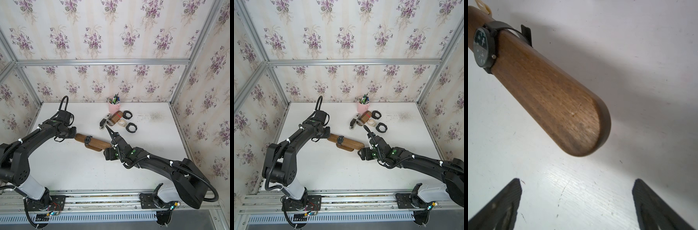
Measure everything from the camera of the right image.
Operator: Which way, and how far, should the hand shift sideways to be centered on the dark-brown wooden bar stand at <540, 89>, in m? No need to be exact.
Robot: Looks like 0.03 meters left.
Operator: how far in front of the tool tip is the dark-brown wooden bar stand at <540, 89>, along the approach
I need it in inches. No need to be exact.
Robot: Roughly 2 inches ahead of the tips.
